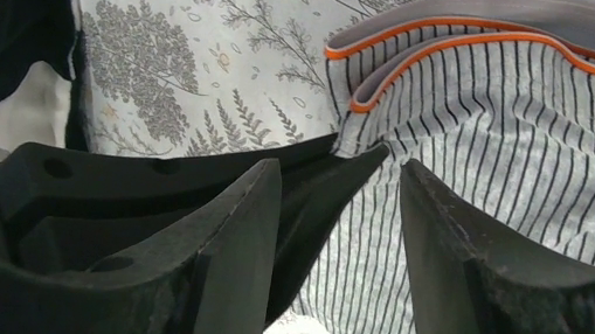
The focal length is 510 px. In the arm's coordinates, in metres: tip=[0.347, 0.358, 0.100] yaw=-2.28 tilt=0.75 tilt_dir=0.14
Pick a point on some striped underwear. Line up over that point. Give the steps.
Striped underwear: at (558, 102)
Spot straight below the gripper: (425, 101)
Offset right in the image ≈ 0.044 m
Offset up in the image ≈ 0.004 m
Image right, in the arm's axes = (cos(yaw), sin(yaw)) = (cos(-2.28), sin(-2.28)) = (-0.651, -0.759)
Image up, in the arm's axes = (-sin(yaw), cos(yaw)) = (0.759, -0.651)
Move = offset right · image right + offset up · image up = 0.044 · (-0.651, -0.759) + 0.004 · (0.759, -0.651) = (-0.026, -0.036) m
Target = tip + move = (0.347, 0.358) + (-0.026, -0.036) = (0.321, 0.322) m
Length of the move = √((-0.026)² + (-0.036)²) = 0.044 m
Lined up to begin with (within 0.02 m)? 0.044 ≥ 0.02, so no
